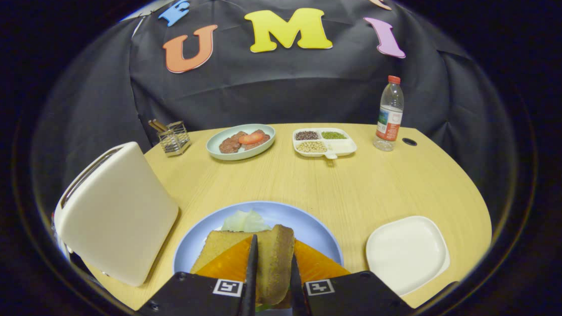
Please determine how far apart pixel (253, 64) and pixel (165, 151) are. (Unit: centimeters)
54.0cm
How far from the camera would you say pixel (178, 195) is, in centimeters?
29.1cm
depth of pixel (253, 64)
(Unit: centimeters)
58.7cm
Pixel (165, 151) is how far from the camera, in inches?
17.4in
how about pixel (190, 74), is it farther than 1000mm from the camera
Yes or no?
no
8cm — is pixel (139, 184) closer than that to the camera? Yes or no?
no
